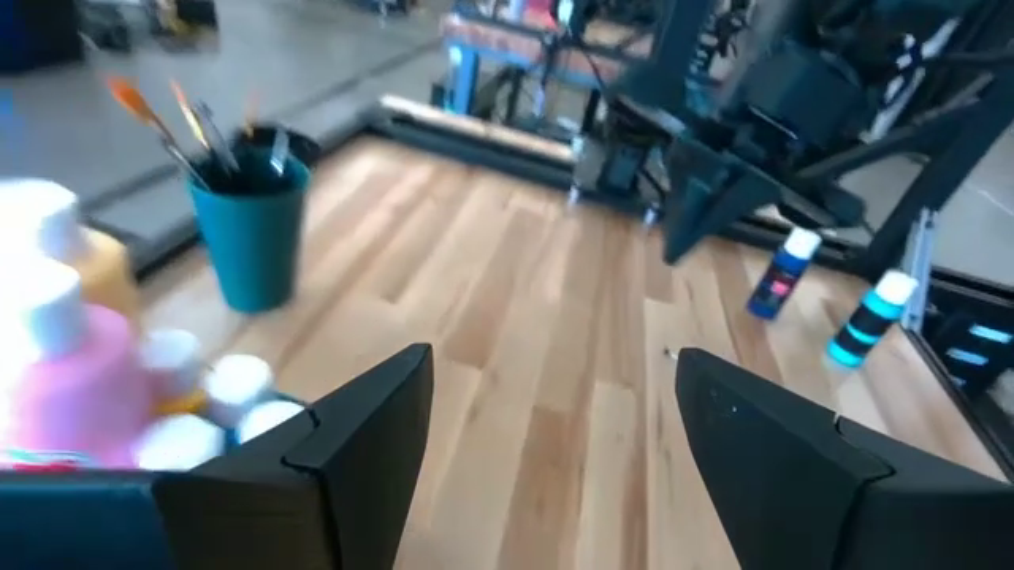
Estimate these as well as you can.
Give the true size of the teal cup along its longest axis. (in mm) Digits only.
125

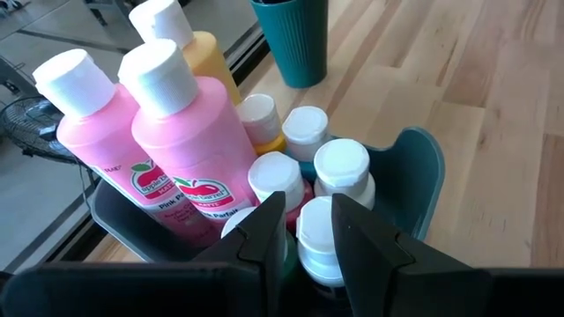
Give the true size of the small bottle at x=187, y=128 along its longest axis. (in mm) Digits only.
94

